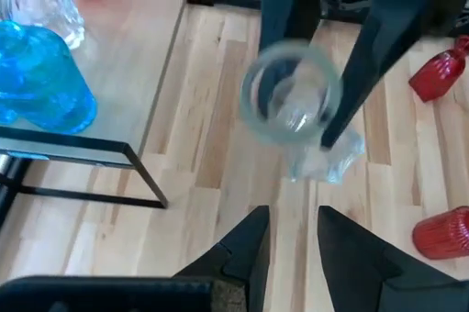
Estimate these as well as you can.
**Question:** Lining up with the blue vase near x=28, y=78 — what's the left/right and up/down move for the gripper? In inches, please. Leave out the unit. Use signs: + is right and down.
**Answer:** [-7.8, -1.7]

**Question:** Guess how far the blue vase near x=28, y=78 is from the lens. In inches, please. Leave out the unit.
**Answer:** 8.9

